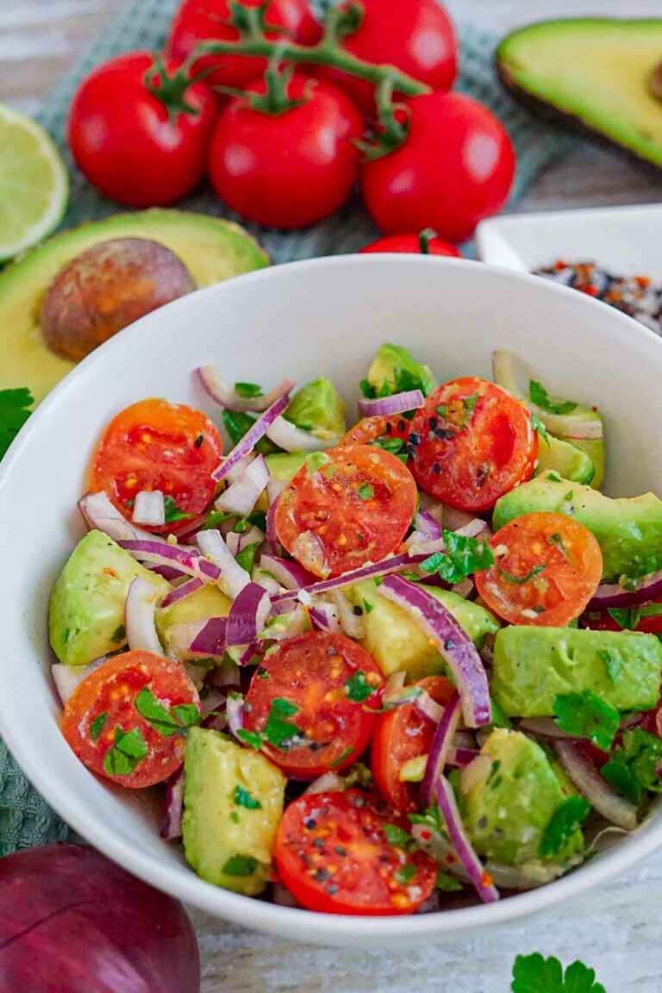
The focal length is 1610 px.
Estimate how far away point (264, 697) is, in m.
0.306
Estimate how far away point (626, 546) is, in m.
0.317
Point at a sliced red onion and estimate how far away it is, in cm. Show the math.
Position in the image: (356, 576)
Endpoints: (273, 600), (426, 554)
Size in pixels = √((426 − 273)² + (600 − 554)²) = 160 px
Physical size ≈ 3.2 cm
Distance = focal length × physical size / size in pixels = 1610 × 3.2 / 160 = 32.2 cm
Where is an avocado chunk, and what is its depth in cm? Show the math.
Position in the image: (229, 811)
Endpoints: (217, 732), (245, 895)
Size in pixels = √((245 − 217)² + (895 − 732)²) = 165 px
Physical size ≈ 3.0 cm
Distance = focal length × physical size / size in pixels = 1610 × 3.0 / 165 = 29.3 cm
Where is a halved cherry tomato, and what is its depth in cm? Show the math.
Position in the image: (348, 857)
Endpoints: (281, 825), (430, 893)
Size in pixels = √((430 − 281)² + (893 − 825)²) = 164 px
Physical size ≈ 2.9 cm
Distance = focal length × physical size / size in pixels = 1610 × 2.9 / 164 = 28.5 cm
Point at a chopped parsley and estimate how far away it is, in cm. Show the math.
Position in the image: (459, 558)
Endpoints: (421, 567), (490, 550)
Size in pixels = √((490 − 421)² + (567 − 550)²) = 71 px
Physical size ≈ 1.4 cm
Distance = focal length × physical size / size in pixels = 1610 × 1.4 / 71 = 31.7 cm
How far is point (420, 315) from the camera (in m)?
0.364
